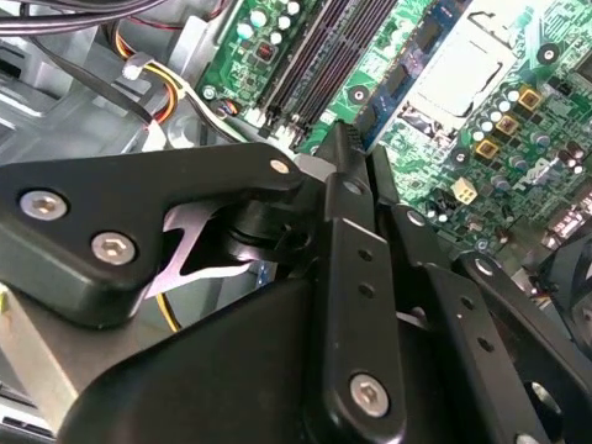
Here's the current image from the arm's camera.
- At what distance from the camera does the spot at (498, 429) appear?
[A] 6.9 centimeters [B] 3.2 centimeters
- A
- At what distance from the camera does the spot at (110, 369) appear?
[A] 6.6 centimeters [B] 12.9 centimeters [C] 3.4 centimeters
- A
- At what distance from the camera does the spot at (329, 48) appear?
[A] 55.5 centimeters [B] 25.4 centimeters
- B
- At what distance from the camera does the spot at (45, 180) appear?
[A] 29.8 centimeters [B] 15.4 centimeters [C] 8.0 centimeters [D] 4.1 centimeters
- C
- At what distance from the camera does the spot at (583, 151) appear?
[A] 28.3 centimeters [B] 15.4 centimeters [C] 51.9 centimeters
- A
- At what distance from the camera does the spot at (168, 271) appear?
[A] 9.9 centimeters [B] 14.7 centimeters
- A
